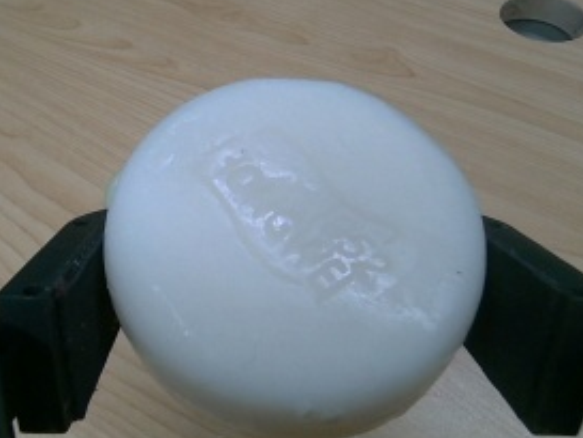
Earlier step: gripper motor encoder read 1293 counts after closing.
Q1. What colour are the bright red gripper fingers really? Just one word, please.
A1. Black

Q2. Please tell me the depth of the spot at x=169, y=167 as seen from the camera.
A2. 3.0 in

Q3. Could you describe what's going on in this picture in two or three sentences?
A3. A smooth, rounded white object that looks like a bar of soap sits between two black gripper fingers. Its top has a shiny, worn patch with raised lettering. Behind it is a light wood-grain surface with a round hole near the top right corner.

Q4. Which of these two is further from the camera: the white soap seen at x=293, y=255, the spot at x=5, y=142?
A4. the spot at x=5, y=142

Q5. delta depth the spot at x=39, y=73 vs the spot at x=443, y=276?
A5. 8.0 in

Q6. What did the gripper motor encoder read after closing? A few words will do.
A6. 1293 counts

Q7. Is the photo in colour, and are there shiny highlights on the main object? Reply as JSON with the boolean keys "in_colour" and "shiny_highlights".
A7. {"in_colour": true, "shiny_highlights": true}

